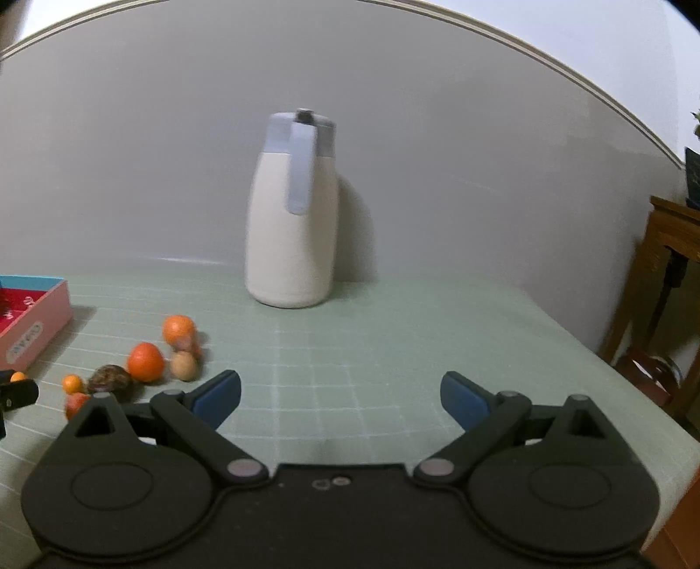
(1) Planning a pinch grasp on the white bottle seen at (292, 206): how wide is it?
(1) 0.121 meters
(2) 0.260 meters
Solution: 1
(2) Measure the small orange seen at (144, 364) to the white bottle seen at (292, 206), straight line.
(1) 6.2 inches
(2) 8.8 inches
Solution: 2
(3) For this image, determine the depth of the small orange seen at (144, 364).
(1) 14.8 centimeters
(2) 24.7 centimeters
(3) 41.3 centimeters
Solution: 2
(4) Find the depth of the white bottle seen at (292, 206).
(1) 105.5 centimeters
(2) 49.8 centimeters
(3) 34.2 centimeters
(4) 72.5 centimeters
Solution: 3
